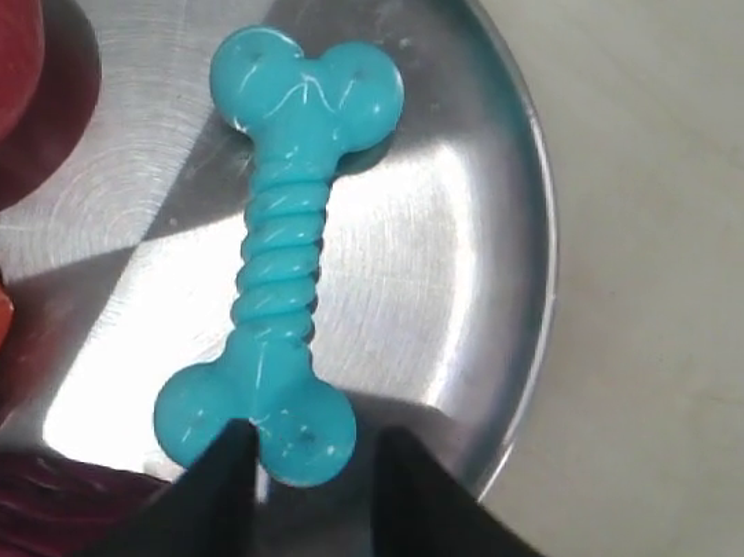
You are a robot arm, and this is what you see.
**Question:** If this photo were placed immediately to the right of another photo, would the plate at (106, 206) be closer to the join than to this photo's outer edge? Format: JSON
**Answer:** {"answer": "yes"}

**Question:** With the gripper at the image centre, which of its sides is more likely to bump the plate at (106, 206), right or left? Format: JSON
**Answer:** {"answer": "left"}

